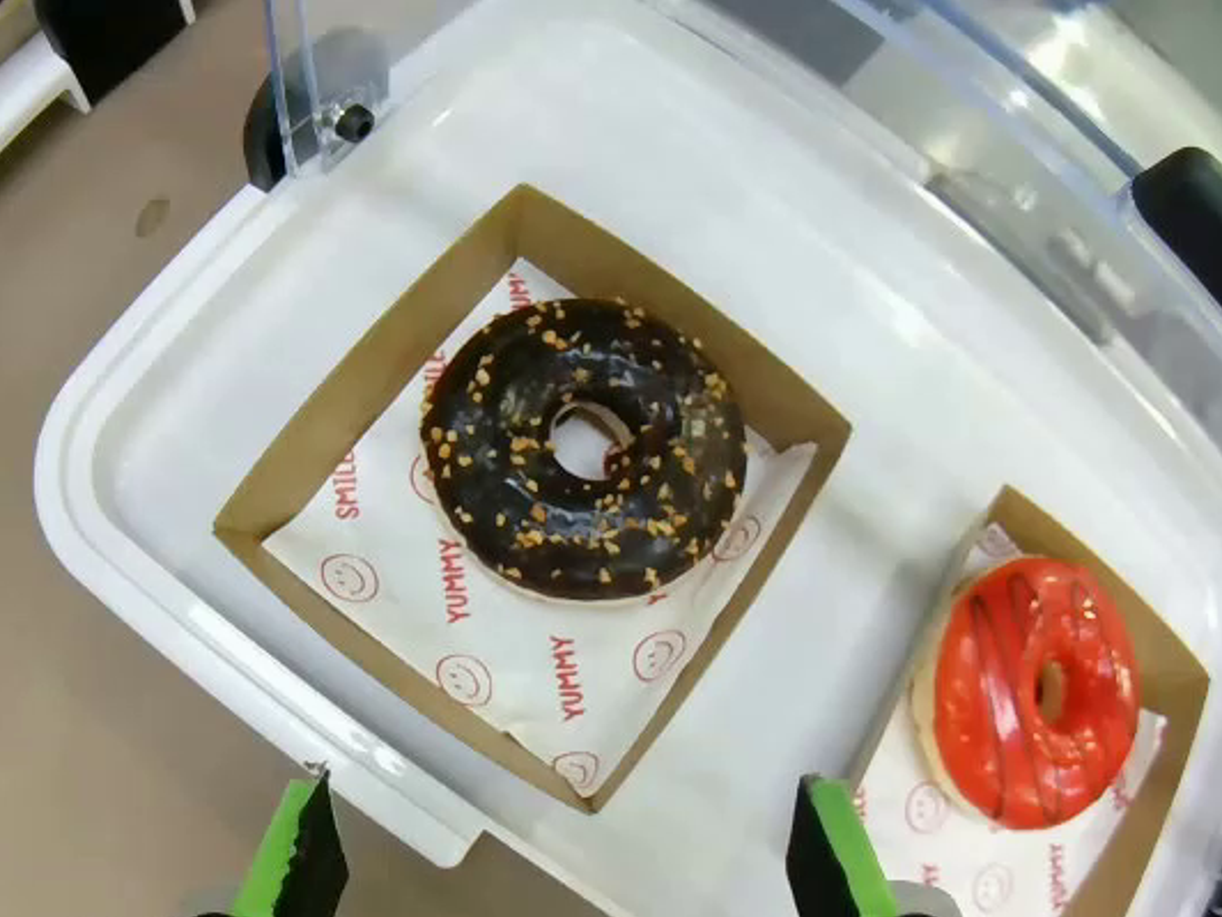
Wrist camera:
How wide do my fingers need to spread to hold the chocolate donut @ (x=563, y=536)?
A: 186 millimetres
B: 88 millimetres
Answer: B
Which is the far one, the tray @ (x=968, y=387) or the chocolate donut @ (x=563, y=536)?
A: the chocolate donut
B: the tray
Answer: B
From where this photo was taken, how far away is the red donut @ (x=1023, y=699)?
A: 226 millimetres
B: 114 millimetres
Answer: A
